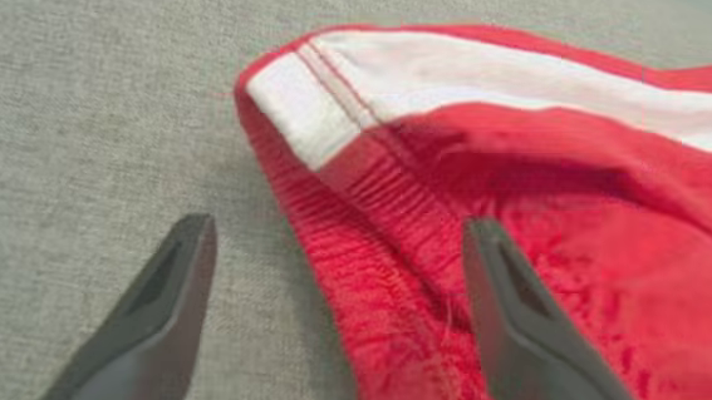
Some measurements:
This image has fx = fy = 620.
The z-distance from the camera to the spot at pixel <578, 74> is 158 mm.
The z-distance from the camera to the spot at pixel <167, 188> is 143 mm.
The z-distance from the camera to the spot at pixel <543, 82> is 146 mm.
The z-distance from the camera to the spot at pixel <147, 141> is 149 mm.
The z-distance from the camera to the spot at pixel <667, 340> is 125 mm.
